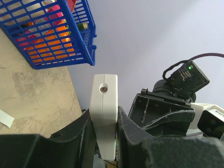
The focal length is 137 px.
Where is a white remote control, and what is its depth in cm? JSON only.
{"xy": [103, 105], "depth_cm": 9.3}
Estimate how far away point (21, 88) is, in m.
0.383
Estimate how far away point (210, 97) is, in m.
0.764
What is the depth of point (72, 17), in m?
0.334
